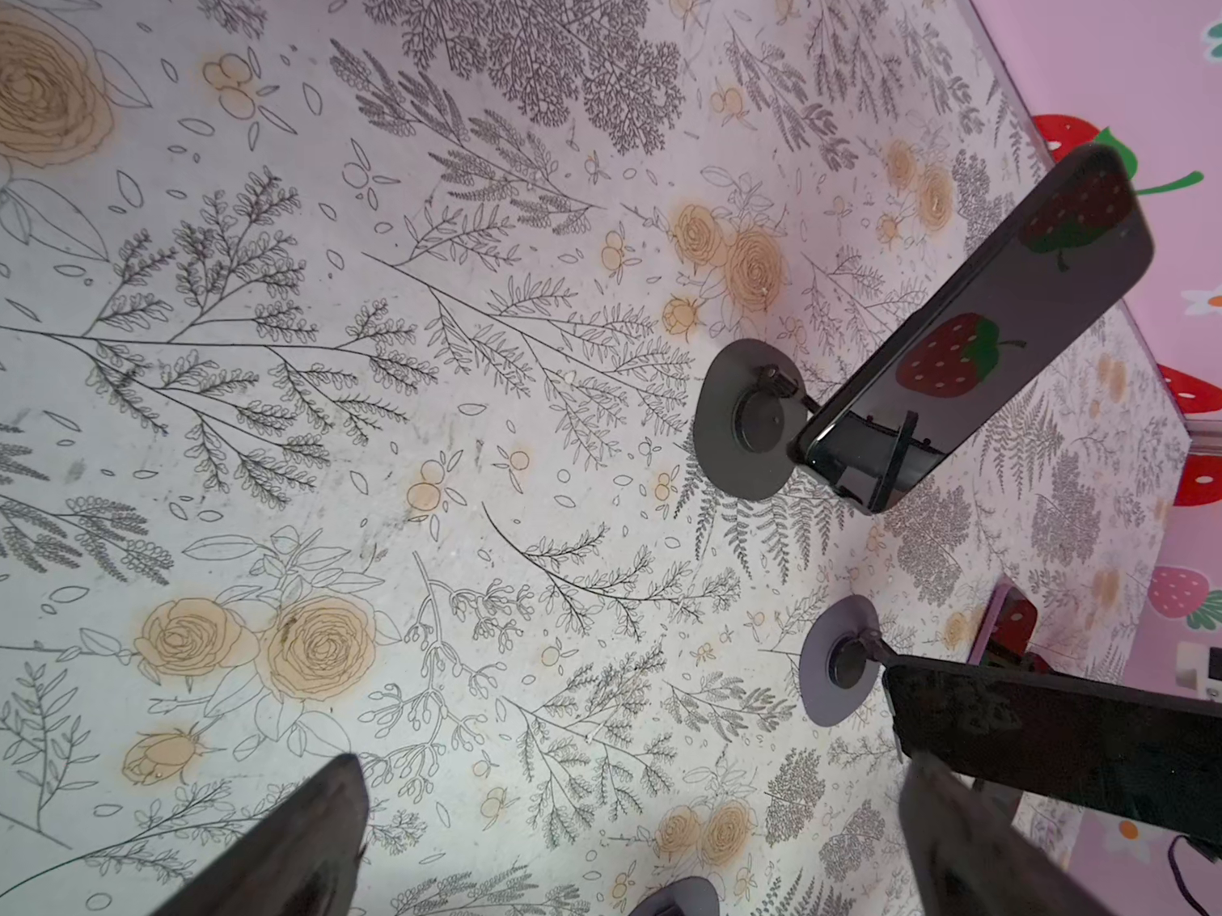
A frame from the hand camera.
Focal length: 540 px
### From the image, estimate how long the round-based stand seen at (839,673) really is. Tell me briefly.
7.9 cm.

### How far is the dark phone seen at (1071,249) from me, looking through this camera? Answer in a sentence.
That's 20.4 cm.

### Give the depth of the round-based stand seen at (839,673) relative to the camera. Answer in a sentence.
The camera is 35.4 cm from the round-based stand seen at (839,673).

